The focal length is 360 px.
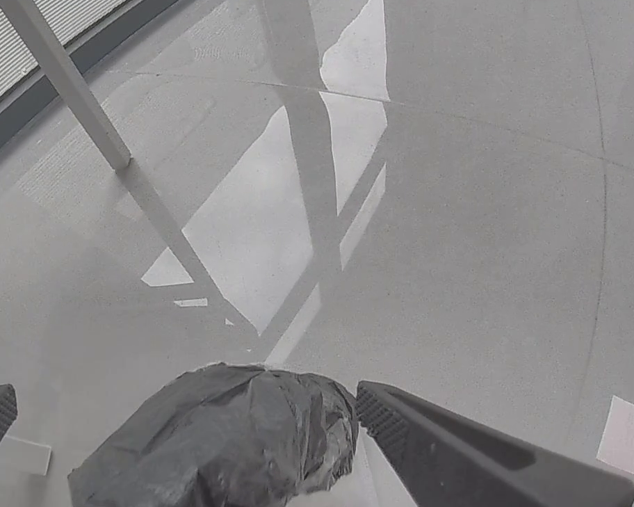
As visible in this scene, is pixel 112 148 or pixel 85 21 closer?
pixel 112 148

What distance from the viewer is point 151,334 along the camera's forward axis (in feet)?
0.940

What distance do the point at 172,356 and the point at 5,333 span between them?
0.216m

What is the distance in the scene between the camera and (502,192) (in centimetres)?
33.7

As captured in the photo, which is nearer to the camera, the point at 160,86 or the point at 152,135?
the point at 152,135

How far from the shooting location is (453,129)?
0.387m

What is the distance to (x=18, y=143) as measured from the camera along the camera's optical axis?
0.496m

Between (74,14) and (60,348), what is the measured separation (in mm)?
788

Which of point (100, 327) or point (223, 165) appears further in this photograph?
point (223, 165)

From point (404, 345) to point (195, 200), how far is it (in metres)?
0.250

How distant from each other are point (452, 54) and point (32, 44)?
1.732ft

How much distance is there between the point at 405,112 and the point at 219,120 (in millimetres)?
234

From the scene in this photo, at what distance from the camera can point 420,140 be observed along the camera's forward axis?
38.3 cm

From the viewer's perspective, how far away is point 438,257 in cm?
30.9

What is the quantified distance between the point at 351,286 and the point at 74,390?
25.8 centimetres

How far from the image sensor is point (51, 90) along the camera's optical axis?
21.34 inches

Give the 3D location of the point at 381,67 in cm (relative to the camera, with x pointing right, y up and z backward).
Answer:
(10.1, 24.3, -46.3)

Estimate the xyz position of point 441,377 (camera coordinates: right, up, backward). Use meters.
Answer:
(0.091, -0.086, -0.258)

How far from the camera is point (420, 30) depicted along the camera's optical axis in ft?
1.665

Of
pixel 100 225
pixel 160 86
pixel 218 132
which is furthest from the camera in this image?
pixel 160 86

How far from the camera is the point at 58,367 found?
0.269 metres

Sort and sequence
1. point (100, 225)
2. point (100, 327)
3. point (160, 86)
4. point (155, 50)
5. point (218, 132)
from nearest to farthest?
point (100, 327) < point (100, 225) < point (218, 132) < point (160, 86) < point (155, 50)

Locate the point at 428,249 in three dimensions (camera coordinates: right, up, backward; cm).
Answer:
(9.5, 0.3, -31.4)
